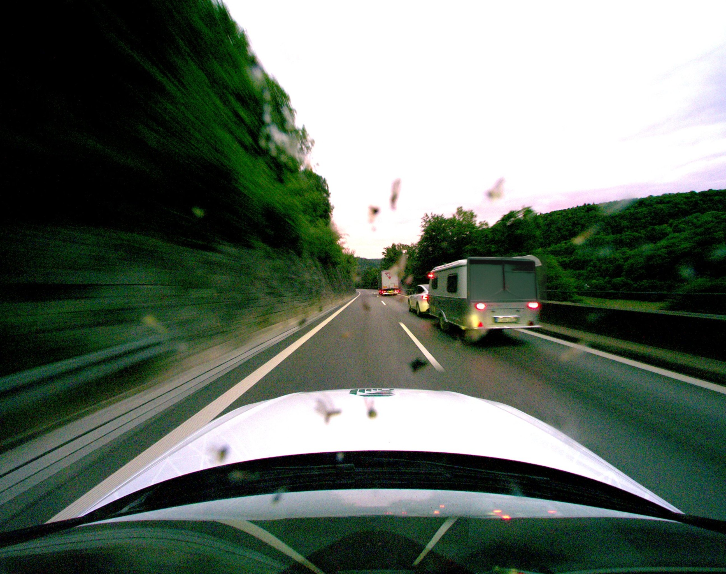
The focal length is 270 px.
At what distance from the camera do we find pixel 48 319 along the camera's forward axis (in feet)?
13.6

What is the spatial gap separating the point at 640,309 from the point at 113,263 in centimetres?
1067

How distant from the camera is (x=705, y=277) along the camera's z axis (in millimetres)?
44896

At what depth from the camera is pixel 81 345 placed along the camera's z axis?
4.25 meters

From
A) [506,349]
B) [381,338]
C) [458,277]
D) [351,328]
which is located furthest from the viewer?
[351,328]

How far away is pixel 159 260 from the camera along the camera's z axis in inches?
211

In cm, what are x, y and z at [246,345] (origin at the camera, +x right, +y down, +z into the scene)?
(-329, 161, 737)

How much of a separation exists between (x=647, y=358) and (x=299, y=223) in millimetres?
13798

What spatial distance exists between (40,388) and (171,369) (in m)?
2.12

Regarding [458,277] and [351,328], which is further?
[351,328]

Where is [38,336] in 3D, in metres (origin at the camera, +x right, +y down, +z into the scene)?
(-4.81, 0.73, 3.96)

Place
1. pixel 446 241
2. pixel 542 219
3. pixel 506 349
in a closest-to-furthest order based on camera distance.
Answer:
pixel 506 349
pixel 542 219
pixel 446 241

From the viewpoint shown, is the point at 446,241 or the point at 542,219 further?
the point at 446,241

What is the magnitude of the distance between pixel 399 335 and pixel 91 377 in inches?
268

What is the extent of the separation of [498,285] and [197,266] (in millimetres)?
6994

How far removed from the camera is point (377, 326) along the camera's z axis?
418 inches

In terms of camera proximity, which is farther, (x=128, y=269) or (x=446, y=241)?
(x=446, y=241)

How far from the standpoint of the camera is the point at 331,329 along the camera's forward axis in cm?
1027

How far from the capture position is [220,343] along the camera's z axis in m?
6.34

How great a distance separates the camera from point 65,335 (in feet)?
13.8

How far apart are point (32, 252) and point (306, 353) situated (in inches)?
190

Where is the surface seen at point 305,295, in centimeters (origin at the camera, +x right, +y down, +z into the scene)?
(-365, 57, 1592)

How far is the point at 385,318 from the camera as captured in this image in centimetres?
1315
